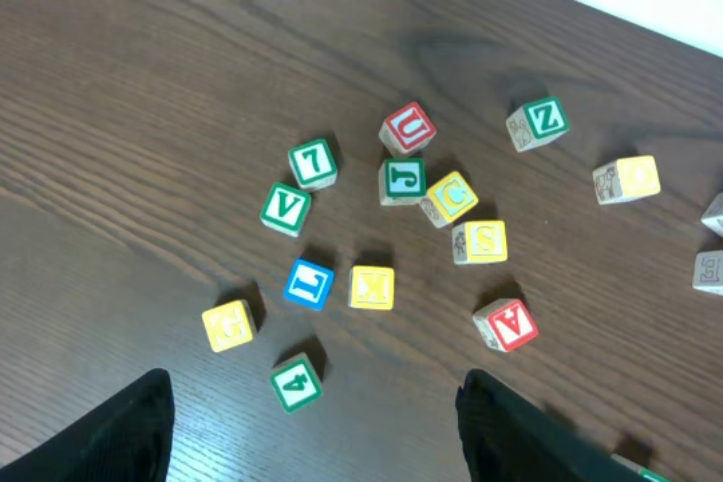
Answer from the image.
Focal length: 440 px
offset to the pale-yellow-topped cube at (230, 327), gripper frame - 5.8 centimetres to the left / 12.0 centimetres down / 18.1 centimetres forward
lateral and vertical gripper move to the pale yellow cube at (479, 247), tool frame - 12.4 centimetres to the right / 7.3 centimetres down
